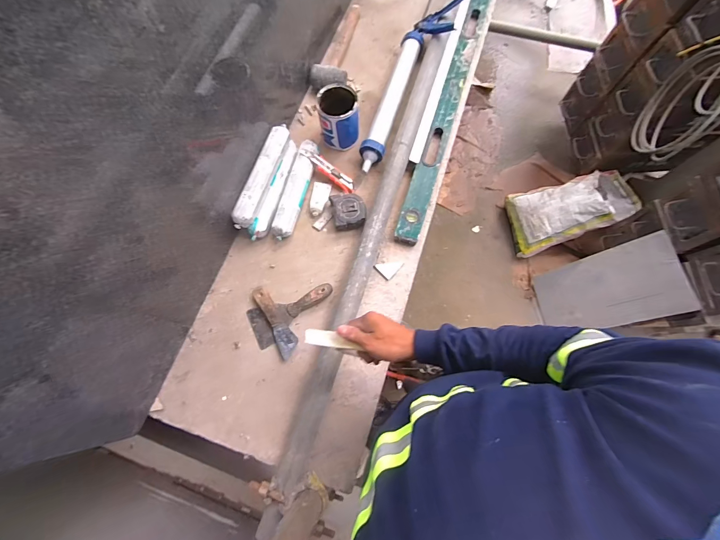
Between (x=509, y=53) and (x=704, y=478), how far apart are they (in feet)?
8.196

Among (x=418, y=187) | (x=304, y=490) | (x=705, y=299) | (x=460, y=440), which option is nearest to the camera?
(x=460, y=440)

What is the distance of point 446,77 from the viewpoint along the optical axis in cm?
93.5

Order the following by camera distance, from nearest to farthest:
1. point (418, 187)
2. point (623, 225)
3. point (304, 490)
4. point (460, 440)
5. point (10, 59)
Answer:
point (460, 440) < point (10, 59) < point (304, 490) < point (418, 187) < point (623, 225)

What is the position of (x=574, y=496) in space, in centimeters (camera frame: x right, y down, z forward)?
(11.2, 11.8, 17.4)

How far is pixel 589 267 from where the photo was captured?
129.2cm

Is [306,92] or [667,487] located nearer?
[667,487]

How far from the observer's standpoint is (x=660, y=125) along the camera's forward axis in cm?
110.3

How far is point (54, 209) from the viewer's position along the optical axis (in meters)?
0.401

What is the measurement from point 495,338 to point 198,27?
2.118 ft

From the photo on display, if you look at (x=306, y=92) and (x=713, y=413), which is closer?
(x=713, y=413)

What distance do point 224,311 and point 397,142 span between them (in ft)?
1.924

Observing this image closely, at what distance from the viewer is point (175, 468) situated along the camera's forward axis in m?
1.059

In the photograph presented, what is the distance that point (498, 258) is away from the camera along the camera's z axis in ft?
5.392

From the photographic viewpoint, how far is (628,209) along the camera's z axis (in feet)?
4.920

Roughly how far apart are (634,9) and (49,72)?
1.784 m

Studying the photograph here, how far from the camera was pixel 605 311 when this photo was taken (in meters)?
1.289

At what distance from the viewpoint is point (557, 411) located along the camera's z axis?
8.90 inches

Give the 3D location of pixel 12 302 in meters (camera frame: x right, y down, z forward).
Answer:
(-0.404, 0.037, 0.388)

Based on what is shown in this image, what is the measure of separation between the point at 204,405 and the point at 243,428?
0.324ft

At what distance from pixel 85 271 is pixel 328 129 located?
60.3 centimetres

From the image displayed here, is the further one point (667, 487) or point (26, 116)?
point (26, 116)

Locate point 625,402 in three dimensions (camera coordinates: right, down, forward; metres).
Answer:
(0.162, 0.081, 0.204)
